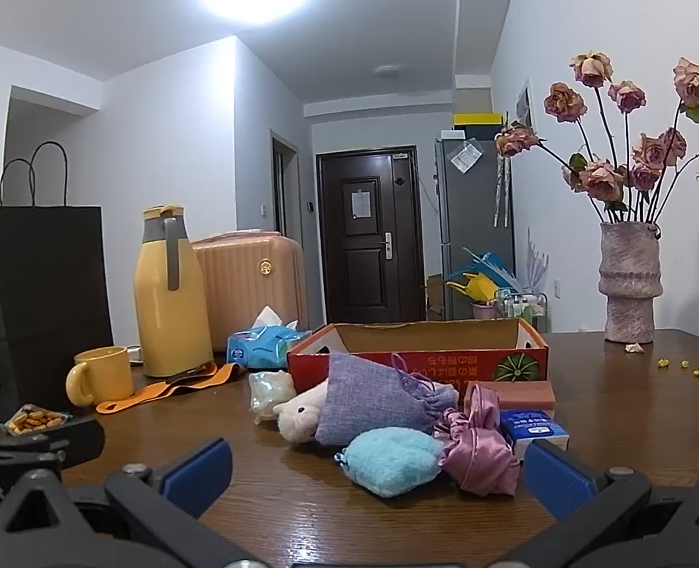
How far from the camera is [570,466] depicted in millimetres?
98

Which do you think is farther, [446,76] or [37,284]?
[446,76]

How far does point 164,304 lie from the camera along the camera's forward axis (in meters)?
0.75

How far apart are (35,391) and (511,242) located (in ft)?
10.61

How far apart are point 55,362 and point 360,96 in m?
4.76

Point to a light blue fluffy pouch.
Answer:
(392, 459)

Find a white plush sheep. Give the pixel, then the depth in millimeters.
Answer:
(299, 415), 418 millimeters

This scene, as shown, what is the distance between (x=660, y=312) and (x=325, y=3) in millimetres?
2875

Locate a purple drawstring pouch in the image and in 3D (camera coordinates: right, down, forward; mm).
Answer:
(373, 399), at (22, 106, 404)

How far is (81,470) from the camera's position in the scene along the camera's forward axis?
381 mm

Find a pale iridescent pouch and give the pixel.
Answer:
(268,390)

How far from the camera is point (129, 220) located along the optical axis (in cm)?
328.9

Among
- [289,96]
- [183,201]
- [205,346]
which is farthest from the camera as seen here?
[289,96]

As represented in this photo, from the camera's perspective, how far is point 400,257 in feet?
16.87

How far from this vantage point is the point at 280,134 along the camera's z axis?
4.13 meters

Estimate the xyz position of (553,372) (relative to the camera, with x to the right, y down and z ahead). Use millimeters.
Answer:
(308, 129, 620)

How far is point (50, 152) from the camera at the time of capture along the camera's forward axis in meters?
3.43

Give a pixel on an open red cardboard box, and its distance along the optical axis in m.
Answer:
(524,361), 0.500 m

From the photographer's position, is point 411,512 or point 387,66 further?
point 387,66

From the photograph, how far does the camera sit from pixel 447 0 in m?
2.67

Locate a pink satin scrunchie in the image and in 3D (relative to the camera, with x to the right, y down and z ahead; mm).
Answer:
(479, 450), at (95, 122, 305)

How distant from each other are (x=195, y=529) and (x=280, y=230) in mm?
4229

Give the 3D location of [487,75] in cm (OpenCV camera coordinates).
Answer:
(121.6, -195.9, 368.3)
